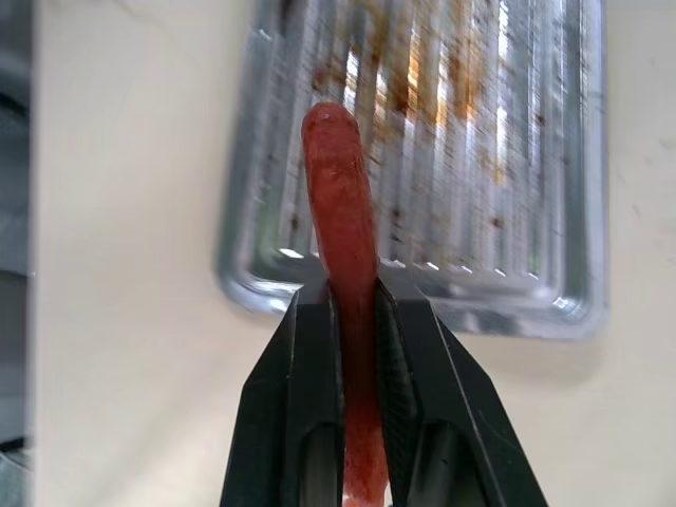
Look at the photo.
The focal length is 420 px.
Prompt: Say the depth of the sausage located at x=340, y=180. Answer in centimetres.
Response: About 8.5 centimetres.

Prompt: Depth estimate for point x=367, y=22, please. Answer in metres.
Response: 0.185 metres.

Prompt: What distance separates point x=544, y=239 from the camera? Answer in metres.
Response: Maybe 0.165 metres.

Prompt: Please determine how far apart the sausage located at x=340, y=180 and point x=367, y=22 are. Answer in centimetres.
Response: Just about 13.4 centimetres.

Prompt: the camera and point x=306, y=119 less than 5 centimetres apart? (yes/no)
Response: No

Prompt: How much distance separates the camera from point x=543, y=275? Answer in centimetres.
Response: It's about 16.3 centimetres away.

